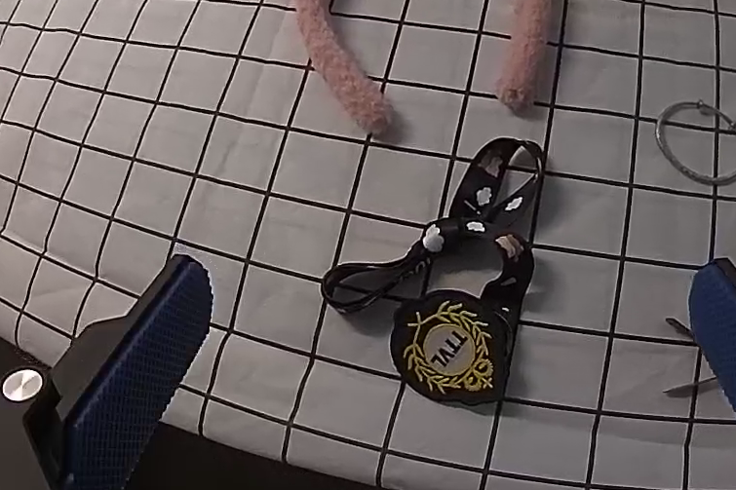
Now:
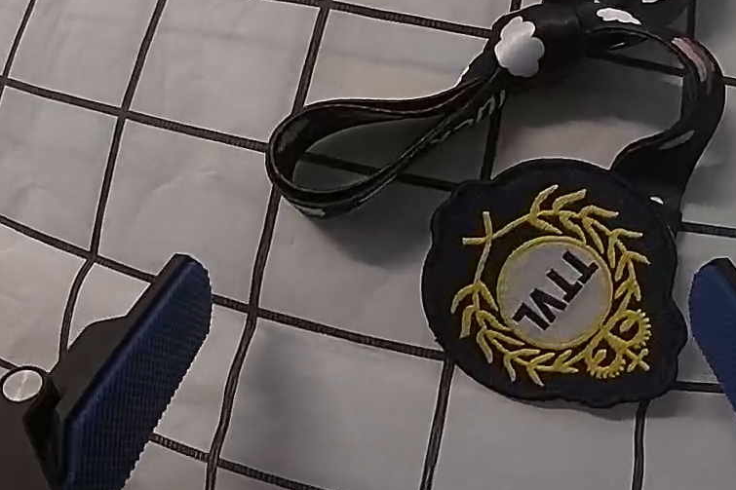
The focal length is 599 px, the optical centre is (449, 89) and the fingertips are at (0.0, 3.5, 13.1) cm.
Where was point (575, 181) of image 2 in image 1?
[458, 299]
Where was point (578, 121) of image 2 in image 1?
[468, 270]
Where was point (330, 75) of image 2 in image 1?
[350, 248]
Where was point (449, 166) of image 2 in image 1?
[406, 290]
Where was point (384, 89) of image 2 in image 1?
[373, 256]
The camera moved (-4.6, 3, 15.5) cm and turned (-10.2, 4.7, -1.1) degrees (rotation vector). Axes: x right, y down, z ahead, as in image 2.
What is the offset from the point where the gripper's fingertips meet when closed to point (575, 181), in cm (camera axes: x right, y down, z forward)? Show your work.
Match in image 1: (458, 299)
Lens distortion: small
Corrected for the turn = (458, 299) rotated by (10.2, -4.7, 1.1) degrees = (406, 185)
Parallax in x = 406 - 575 = -169 px
Pixels from centre = 406 - 449 = -43 px
Depth = (focal length × move right - pixels from centre × move ahead) / parallax = (599 × (-4.6) - (-43) × 15.5) / (-169) = (-2755.4 - (-666.5)) / (-169) = -2088.9 / (-169) = 12.4 cm
Right of the camera = (x - centre x) × depth / focal length = (575 - 449) × 12.4 / 599 = 2.6 cm
Down from the camera = (y - centre y) × depth / focal length = (181 - 89) × 12.4 / 599 = 1.9 cm
From the fingertips = (right, down, depth) - fingertips = (2.6, 1.9, 12.4) - (0.0, 3.5, 13.1) = (2.6, -1.6, -0.7) cm
If I closed now, would that point be between the fingertips? maybe
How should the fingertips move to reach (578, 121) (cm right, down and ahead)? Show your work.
Match in image 1: (468, 270)
Lens distortion: small
Corrected for the turn = (468, 270) rotated by (10.2, -4.7, 1.1) degrees = (417, 158)
Parallax in x = 417 - 578 = -161 px
Pixels from centre = 417 - 449 = -32 px
Depth = (focal length × move right - pixels from centre × move ahead) / parallax = (599 × (-4.6) - (-32) × 15.5) / (-161) = (-2755.4 - (-496)) / (-161) = -2259.4 / (-161) = 14.0 cm
Right of the camera = (x - centre x) × depth / focal length = (578 - 449) × 14.0 / 599 = 3.0 cm
Down from the camera = (y - centre y) × depth / focal length = (121 - 89) × 14.0 / 599 = 0.7 cm
From the fingertips = (right, down, depth) - fingertips = (3.0, 0.7, 14.0) - (0.0, 3.5, 13.1) = (3.0, -2.8, 0.9) cm
If I closed now, would that point be between the fingertips? no
